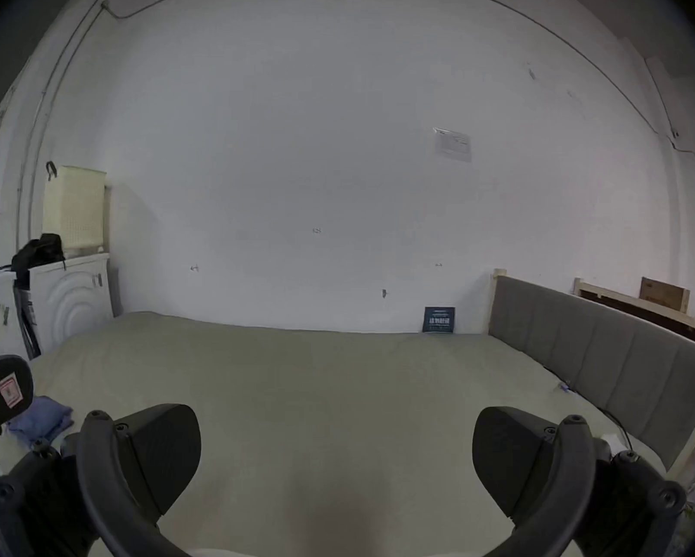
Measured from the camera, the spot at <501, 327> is 40.1 in away.
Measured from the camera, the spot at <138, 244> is 41.4 in away.
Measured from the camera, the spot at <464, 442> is 16.9 in away.
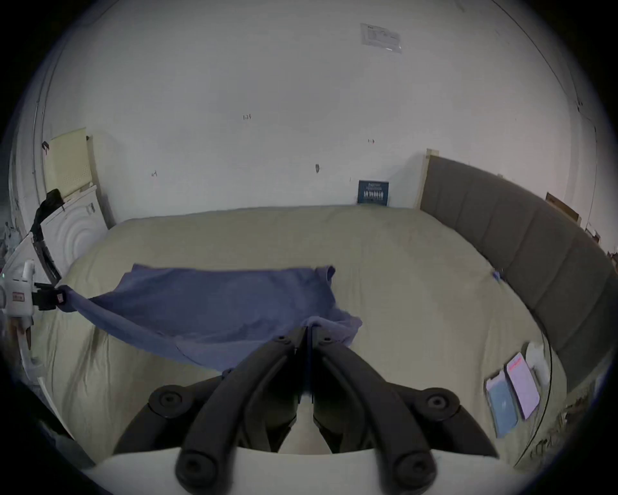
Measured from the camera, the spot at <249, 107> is 26.3 in away.
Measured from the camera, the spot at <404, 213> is 31.2 in away.
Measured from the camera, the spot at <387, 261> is 19.0 in away.
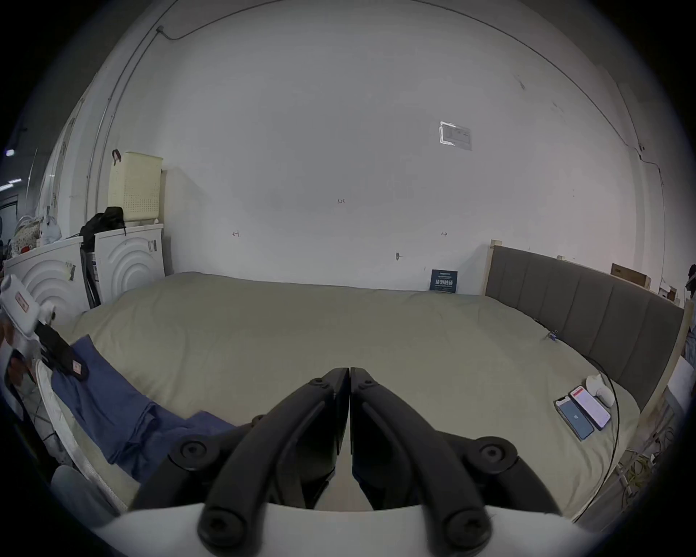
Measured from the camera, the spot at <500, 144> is 36.6 in away.
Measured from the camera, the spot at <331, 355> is 19.3 in away.
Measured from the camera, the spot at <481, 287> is 45.7 in away.
